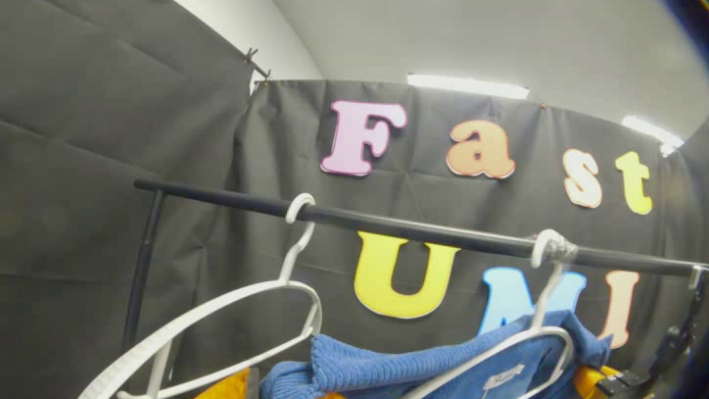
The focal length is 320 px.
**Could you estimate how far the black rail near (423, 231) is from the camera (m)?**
0.266 m

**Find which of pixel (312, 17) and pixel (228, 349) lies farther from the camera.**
pixel (312, 17)

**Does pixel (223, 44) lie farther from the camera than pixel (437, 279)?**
yep

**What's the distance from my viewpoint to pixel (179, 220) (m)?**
0.862 m

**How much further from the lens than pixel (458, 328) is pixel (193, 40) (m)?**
0.174 m

